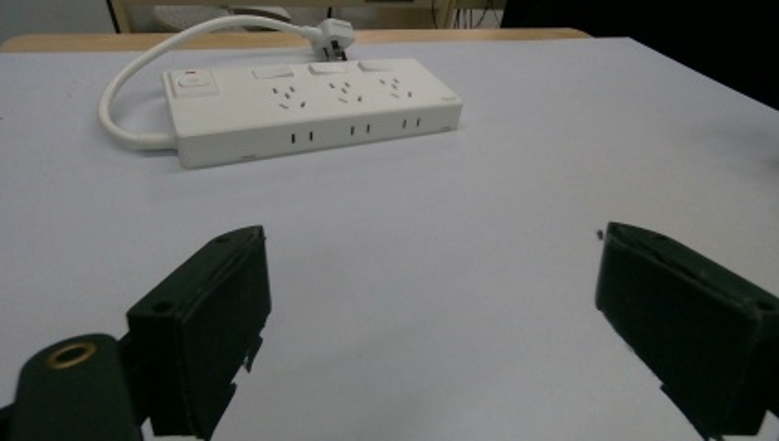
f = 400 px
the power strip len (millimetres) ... 210
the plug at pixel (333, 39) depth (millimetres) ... 375
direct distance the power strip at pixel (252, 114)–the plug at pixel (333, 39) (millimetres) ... 158
